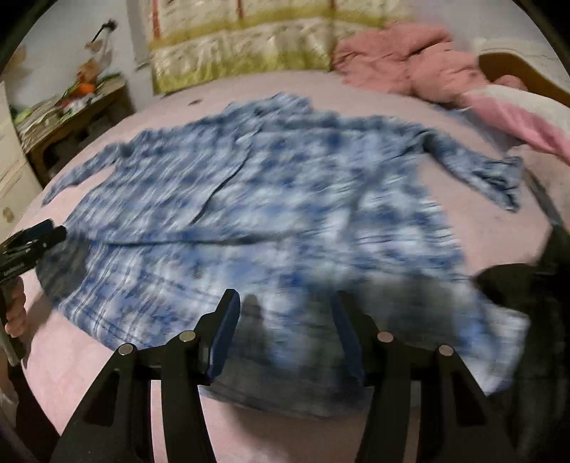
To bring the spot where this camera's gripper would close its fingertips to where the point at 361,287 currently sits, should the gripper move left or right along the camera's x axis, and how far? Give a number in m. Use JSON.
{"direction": "right", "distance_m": 0.052}

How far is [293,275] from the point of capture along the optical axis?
0.155m

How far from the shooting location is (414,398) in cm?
8.3

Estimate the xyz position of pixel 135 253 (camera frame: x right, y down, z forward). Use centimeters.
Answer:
(-15.7, 1.6, 19.3)

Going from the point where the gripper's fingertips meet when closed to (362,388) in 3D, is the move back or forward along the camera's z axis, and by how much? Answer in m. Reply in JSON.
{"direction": "back", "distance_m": 0.034}

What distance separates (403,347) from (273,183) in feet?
0.723

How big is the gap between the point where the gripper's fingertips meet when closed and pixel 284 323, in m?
0.018

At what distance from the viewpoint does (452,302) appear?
11.6cm

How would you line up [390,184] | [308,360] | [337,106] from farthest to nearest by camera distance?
[337,106] > [390,184] > [308,360]

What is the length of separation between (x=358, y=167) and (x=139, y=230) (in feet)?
0.915

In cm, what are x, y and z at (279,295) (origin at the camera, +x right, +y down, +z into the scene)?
(-0.3, 4.0, 14.6)

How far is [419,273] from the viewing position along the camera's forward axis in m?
0.141

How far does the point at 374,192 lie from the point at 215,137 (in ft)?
0.983

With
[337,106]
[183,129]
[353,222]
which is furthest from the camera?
[337,106]

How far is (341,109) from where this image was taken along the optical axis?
0.454 m

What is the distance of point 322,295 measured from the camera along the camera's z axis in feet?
0.466

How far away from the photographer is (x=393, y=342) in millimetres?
67

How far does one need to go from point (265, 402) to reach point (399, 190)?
0.790ft

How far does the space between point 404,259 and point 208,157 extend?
1.027ft

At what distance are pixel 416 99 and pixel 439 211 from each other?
0.690 meters

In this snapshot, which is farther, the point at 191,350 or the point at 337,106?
the point at 337,106

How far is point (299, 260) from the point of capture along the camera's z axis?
0.535 ft

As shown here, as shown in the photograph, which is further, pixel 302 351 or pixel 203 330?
pixel 302 351

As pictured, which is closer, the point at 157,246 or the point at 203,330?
the point at 203,330

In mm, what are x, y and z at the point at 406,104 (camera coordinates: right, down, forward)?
(381, -417, 513)

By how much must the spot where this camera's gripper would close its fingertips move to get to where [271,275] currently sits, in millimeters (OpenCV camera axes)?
(-10, -9, 30)

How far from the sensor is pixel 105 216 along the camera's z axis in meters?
0.252
